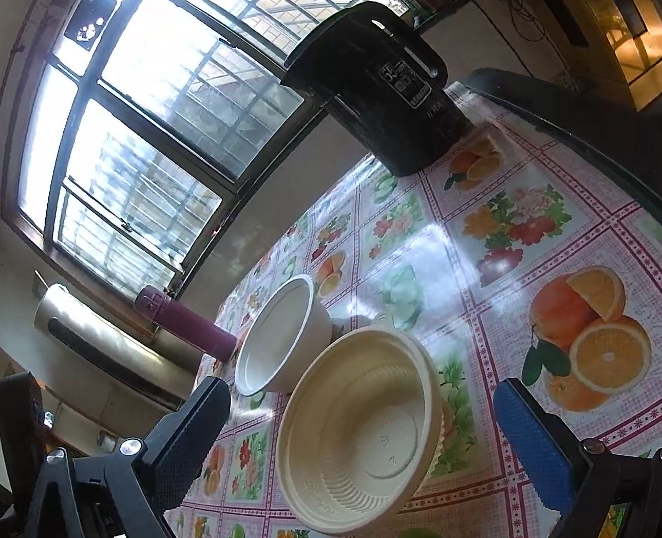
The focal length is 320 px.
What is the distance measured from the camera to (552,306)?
16.0 centimetres

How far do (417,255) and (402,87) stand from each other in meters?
0.222

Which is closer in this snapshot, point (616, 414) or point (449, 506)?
point (616, 414)

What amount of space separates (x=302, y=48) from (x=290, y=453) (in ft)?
1.434

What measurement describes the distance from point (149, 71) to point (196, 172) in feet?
2.106

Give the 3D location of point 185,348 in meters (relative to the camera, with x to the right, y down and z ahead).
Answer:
(-1.042, 0.540, 2.024)

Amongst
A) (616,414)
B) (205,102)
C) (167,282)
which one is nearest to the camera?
(616,414)

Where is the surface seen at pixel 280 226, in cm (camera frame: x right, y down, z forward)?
(-23.5, -19.6, 145.6)

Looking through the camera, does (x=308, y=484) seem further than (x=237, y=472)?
No

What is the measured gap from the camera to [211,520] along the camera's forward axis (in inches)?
12.19

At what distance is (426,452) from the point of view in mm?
127

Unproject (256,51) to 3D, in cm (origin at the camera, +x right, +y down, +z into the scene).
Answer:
(-33.4, -91.6, 108.1)

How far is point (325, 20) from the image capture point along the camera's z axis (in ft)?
1.043

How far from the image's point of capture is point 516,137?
0.281m

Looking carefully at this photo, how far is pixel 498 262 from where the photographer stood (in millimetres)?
217

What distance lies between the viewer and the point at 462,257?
25.3 centimetres

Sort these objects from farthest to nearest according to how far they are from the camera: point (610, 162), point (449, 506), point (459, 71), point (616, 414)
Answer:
1. point (459, 71)
2. point (610, 162)
3. point (449, 506)
4. point (616, 414)

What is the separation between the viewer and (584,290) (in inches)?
5.72

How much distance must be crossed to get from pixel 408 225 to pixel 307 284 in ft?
0.438

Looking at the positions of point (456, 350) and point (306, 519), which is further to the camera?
point (456, 350)

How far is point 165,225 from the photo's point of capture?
1.703 m

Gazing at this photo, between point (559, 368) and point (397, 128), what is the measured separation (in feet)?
1.148

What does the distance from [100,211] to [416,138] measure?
194.4cm
